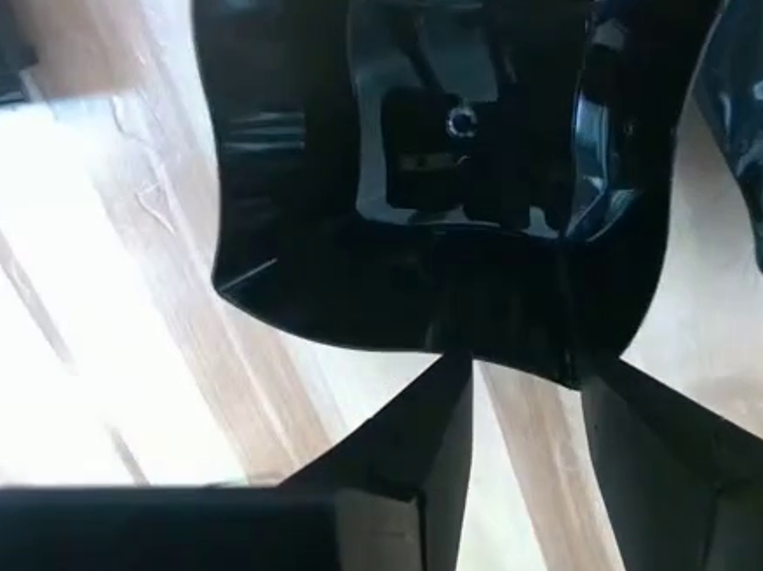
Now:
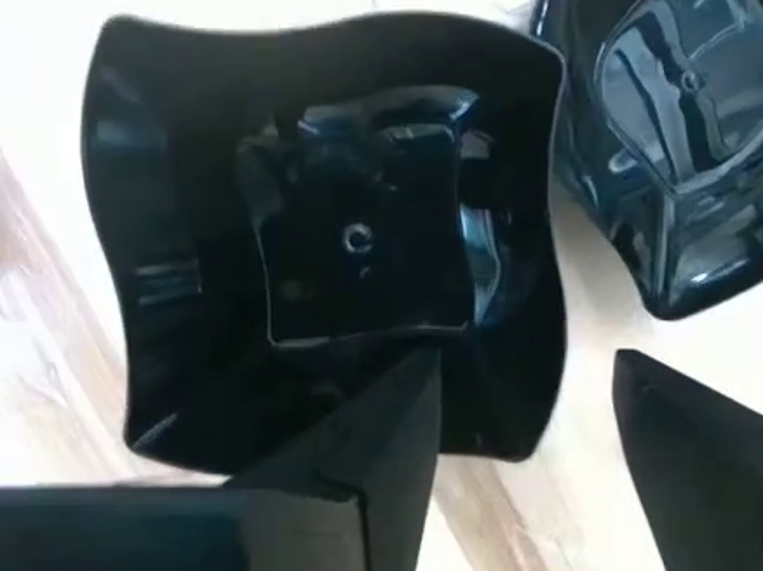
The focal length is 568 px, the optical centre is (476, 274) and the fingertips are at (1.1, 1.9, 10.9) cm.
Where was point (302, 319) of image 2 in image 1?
[391, 194]
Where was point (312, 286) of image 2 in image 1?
[407, 162]
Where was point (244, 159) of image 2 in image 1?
[358, 12]
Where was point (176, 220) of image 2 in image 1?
[278, 76]
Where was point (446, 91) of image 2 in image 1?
out of view
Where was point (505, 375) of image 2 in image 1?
[585, 298]
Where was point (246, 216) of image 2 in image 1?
[348, 75]
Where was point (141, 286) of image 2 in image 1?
[242, 135]
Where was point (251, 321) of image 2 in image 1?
[344, 185]
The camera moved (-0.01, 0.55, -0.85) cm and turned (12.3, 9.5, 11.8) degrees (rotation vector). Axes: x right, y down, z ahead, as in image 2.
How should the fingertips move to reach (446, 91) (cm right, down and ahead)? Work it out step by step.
Same point in image 1: out of view, so can't triangulate
Depth by eye ≈ 11.0 cm
Right of the camera = (x - centre x) · depth / focal length = (446 - 476) · 11.0 / 568 = -0.6 cm
Down from the camera = (y - centre y) · depth / focal length = (91 - 274) · 11.0 / 568 = -3.5 cm
Offset = (right, down, depth) - fingertips = (-0.6, -3.5, 11.0) - (1.1, 1.9, 10.9) = (-1.7, -5.4, 0.1) cm
Is that point where the fingertips would close? no
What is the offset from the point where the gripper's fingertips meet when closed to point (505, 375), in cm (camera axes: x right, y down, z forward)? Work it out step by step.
Same point in image 1: (585, 298)
Lens distortion: small
With the camera's turn undone = (585, 298) rotated by (-12.3, -9.5, -11.8) degrees = (507, 407)
Parallax in y = 407 - 375 = 32 px
Pixels from centre = 407 - 274 = 133 px
Depth = (focal length · move down - pixels from centre · move ahead) / parallax = (568 · 0.55 - 133 · (-0.85)) / 32 = (312.4 - (-113.05)) / 32 = 425.45 / 32 = 13.3 cm
Right of the camera = (x - centre x) · depth / focal length = (505 - 476) · 13.3 / 568 = 0.7 cm
Down from the camera = (y - centre y) · depth / focal length = (375 - 274) · 13.3 / 568 = 2.4 cm
Offset = (right, down, depth) - fingertips = (0.7, 2.4, 13.3) - (1.1, 1.9, 10.9) = (-0.4, 0.5, 2.4) cm
Is that point where the fingertips would close? no
